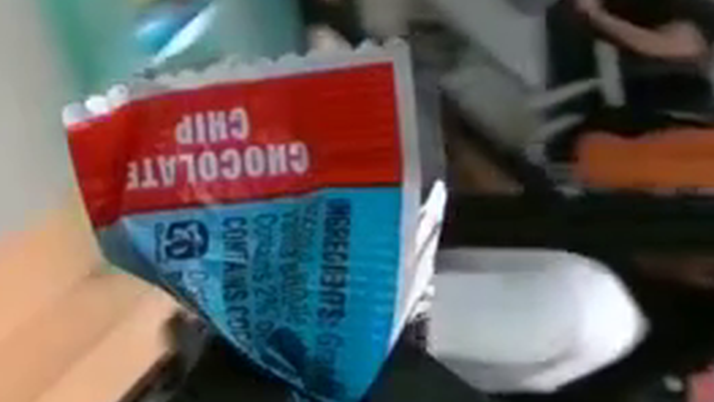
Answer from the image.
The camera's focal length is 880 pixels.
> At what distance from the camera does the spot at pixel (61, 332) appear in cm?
52.0
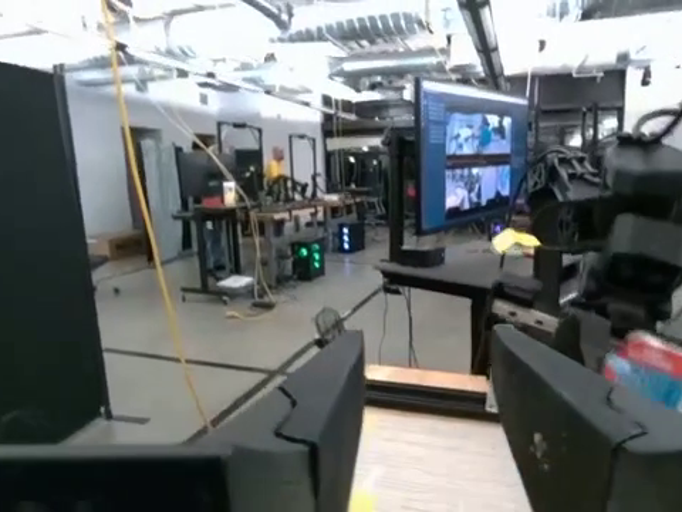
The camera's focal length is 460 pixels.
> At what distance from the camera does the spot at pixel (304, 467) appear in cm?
5.7
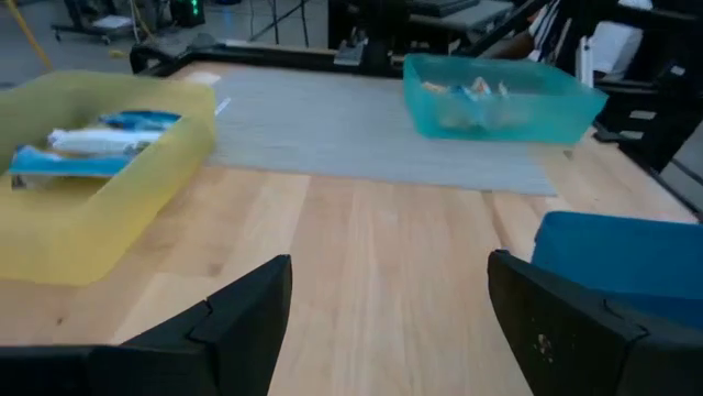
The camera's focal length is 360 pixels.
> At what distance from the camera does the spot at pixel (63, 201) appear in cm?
32.3
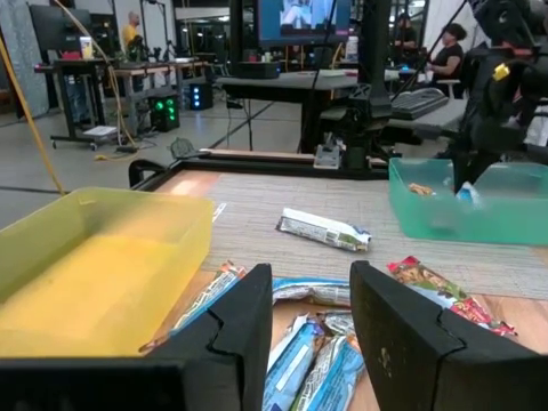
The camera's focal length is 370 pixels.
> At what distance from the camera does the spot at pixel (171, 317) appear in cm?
35.5
